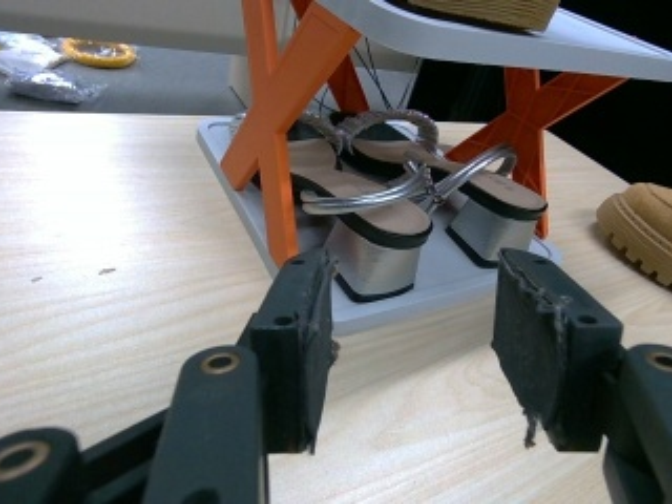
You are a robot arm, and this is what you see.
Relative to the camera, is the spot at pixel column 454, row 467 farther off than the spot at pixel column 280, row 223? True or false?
False
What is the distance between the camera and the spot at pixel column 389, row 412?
Roughly 23 cm.
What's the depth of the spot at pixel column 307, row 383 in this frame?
Approximately 8 cm.
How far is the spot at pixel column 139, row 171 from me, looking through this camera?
Roughly 36 cm from the viewpoint.
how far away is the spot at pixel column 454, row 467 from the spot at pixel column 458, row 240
It's about 18 cm.
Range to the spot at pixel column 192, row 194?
Somewhere near 35 cm.
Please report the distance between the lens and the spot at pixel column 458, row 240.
About 35 cm from the camera.
